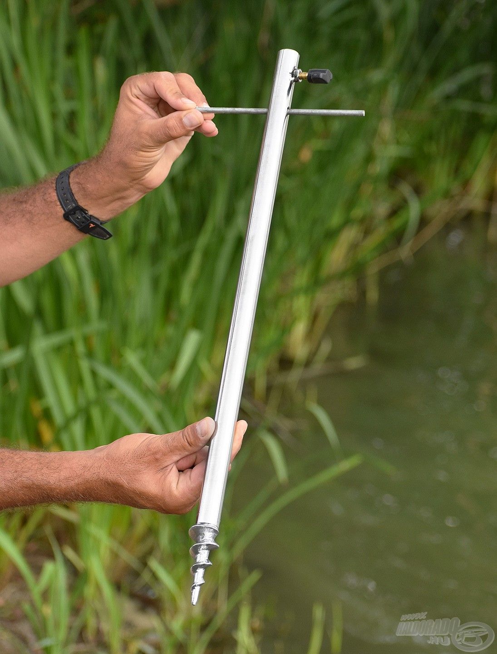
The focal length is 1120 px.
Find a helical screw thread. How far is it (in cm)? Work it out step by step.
Location: (201, 554)
Edge pixels: (194, 605), (205, 524)
Size in pixels = sqrt((205 - 194)**2 + (605 - 524)**2) = 82 px
True size ~ 9.5 cm
Distance = focal length * true size / size in pixels = 1120 * 9.5 / 82 = 129.8 cm
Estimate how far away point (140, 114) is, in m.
1.795
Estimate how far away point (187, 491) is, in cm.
144.0
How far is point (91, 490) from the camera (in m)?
1.522
